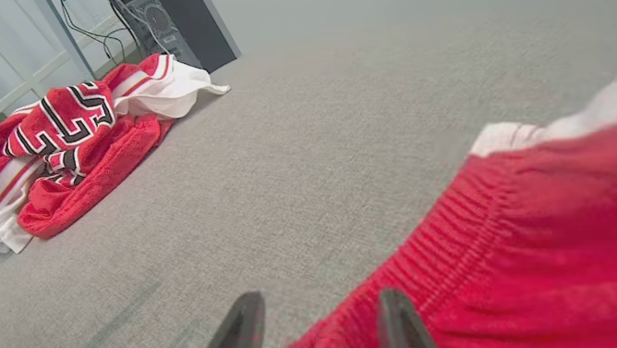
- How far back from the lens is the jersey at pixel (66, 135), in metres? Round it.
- approx. 0.39 m
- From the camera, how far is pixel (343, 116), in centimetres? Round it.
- approx. 28 cm
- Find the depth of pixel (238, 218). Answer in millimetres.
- approx. 237 mm
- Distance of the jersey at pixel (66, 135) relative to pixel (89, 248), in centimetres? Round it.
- approx. 13 cm
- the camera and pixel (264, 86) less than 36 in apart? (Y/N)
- Y
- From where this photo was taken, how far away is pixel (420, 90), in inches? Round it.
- approx. 10 in
